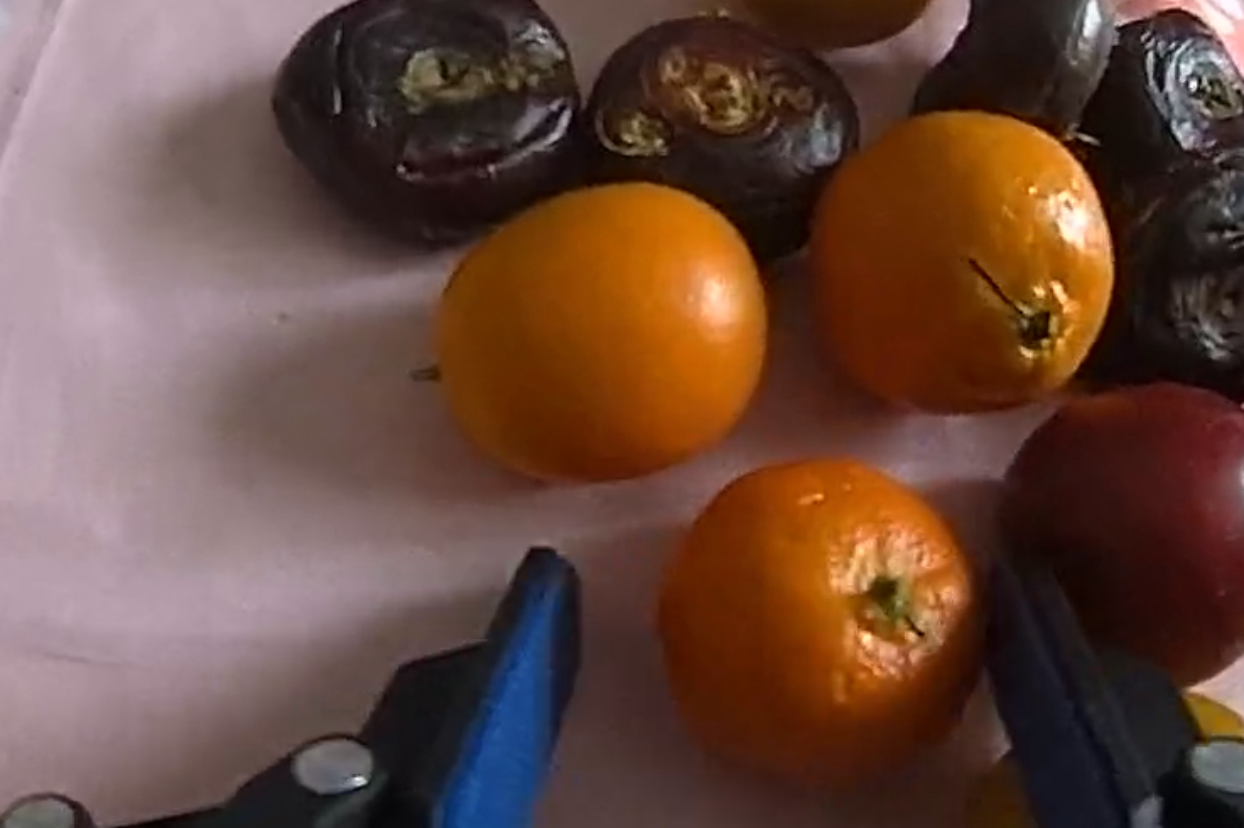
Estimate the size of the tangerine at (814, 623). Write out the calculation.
Actual size ≈ 3.5 cm
Edges: (657, 623), (978, 623)
Apparent size = 978 - 657 = 321 px
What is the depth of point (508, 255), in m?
0.116
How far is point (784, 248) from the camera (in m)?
0.145
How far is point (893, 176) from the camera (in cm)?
12.4
